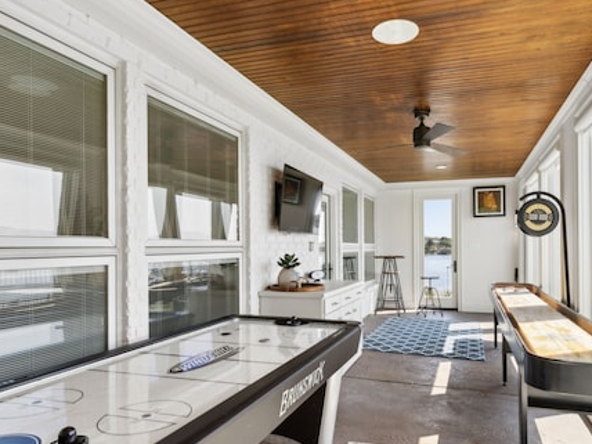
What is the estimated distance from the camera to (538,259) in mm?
5340

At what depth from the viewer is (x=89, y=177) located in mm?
2316

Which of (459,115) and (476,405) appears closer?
(476,405)

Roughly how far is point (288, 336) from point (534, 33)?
7.38 feet

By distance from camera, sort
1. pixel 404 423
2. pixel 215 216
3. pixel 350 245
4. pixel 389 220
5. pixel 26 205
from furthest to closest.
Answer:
1. pixel 389 220
2. pixel 350 245
3. pixel 215 216
4. pixel 404 423
5. pixel 26 205

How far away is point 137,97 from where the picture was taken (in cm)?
259

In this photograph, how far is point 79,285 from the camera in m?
2.22

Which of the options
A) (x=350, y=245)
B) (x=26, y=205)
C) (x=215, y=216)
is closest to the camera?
(x=26, y=205)

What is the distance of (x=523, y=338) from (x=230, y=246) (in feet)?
7.50

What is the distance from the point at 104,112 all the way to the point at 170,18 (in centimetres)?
62

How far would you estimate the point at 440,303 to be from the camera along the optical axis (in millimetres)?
7603

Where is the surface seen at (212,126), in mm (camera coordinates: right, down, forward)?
(-620, -724, 3337)

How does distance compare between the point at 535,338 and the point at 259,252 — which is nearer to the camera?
the point at 535,338

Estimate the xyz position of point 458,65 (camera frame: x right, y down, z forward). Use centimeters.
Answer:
(112, -107, 280)

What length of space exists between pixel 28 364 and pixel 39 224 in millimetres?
620

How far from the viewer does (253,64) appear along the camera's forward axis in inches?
116

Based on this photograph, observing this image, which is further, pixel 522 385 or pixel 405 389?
pixel 405 389

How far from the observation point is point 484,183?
7.42 m

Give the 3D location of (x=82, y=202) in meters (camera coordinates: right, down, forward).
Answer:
(-1.06, -0.09, 2.27)

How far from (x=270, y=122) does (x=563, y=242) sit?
2757 millimetres

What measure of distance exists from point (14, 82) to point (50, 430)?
150 cm

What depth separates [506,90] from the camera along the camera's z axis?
319cm

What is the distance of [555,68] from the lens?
276cm
